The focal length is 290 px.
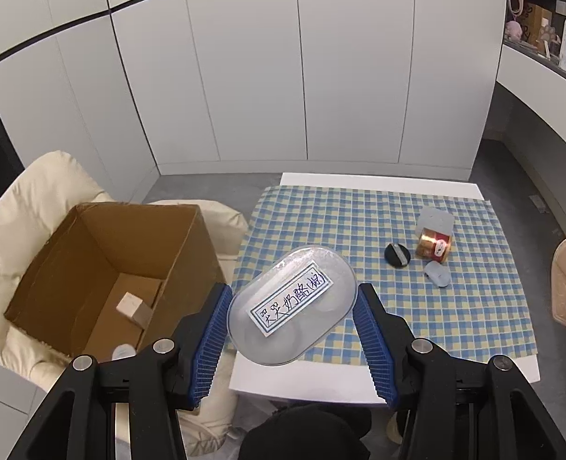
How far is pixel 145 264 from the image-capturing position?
1.817 feet

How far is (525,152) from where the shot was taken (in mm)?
1354

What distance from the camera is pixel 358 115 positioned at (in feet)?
3.912

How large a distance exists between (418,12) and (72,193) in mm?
1294

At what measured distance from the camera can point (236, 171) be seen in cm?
152.3

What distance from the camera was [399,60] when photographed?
0.971 m

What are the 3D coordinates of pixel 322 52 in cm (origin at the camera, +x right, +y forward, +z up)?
(15.7, 100.5, 71.8)

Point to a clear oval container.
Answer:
(292, 304)

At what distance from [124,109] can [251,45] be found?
0.708m

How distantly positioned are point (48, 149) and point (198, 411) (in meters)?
1.018

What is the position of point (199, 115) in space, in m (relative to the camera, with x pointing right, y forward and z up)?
(-0.414, 1.297, 0.555)

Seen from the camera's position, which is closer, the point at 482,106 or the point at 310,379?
the point at 310,379

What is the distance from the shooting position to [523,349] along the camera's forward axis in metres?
0.349

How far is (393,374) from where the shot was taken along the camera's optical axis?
6.7 cm

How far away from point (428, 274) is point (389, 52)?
94.3 cm

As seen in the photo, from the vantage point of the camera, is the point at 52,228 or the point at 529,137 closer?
the point at 52,228

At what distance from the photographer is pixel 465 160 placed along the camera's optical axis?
1.254m

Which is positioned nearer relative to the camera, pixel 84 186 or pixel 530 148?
pixel 84 186
